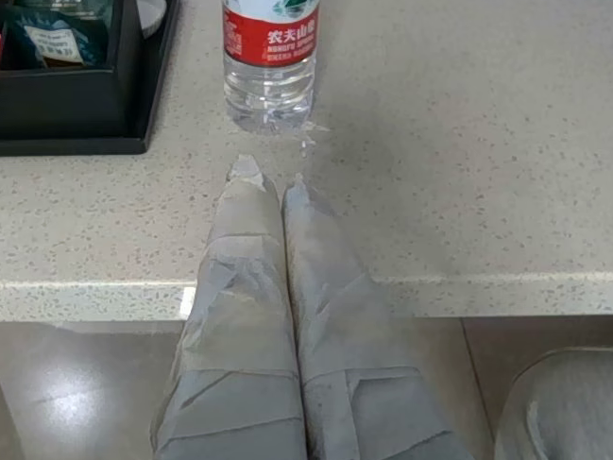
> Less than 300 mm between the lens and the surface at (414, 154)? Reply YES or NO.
NO
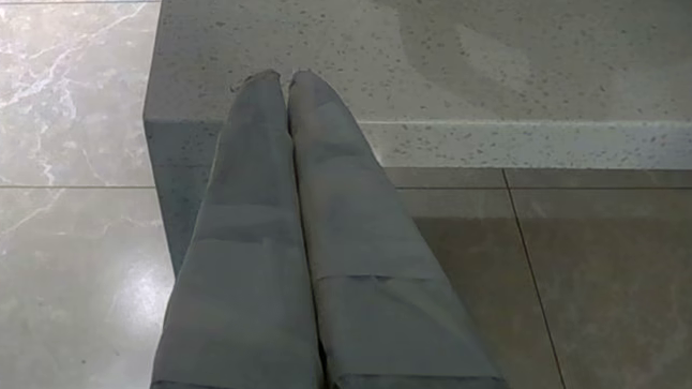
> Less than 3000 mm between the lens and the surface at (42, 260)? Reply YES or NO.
YES
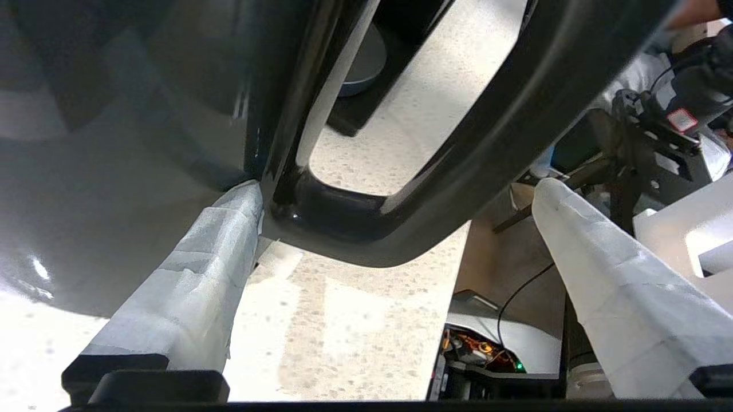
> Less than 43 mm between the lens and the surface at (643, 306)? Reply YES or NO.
NO
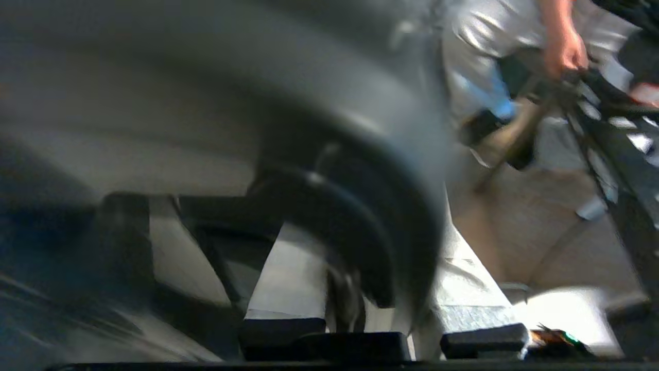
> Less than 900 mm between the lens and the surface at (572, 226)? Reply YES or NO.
NO
